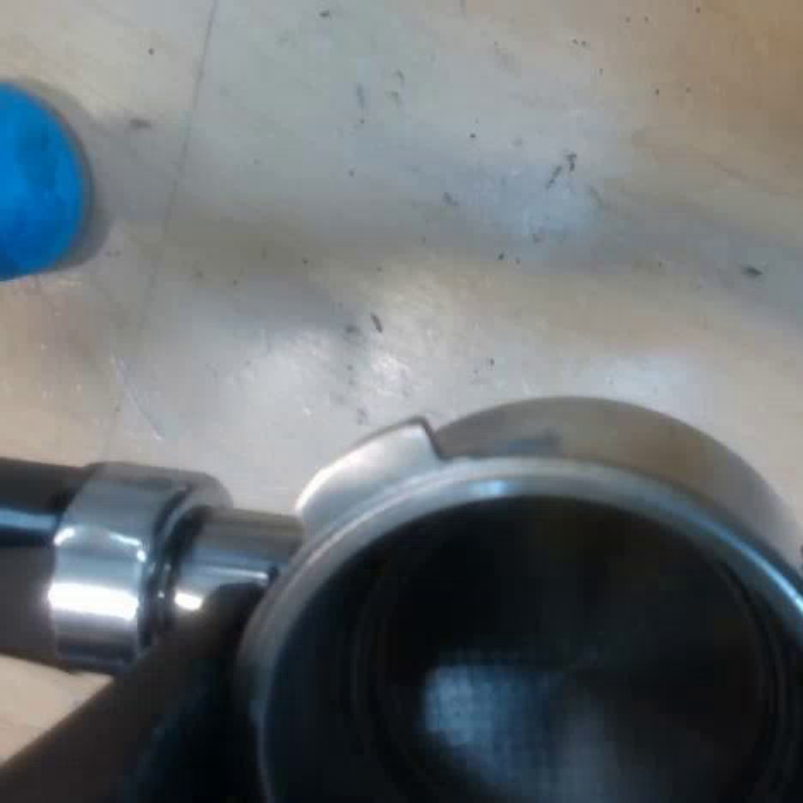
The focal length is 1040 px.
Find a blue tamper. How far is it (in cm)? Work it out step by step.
Position in the image: (24, 181)
Endpoints: (36, 96), (36, 273)
Span in pixels = 273 − 96 = 177 px
Physical span ≈ 4.4 cm
Depth = focal length × physical span / span in pixels = 1040 × 4.4 / 177 = 25.9 cm
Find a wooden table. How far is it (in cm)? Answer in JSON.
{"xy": [659, 225], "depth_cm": 26.0}
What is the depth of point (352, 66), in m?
0.258
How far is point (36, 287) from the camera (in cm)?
28.4
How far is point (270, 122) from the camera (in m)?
0.265
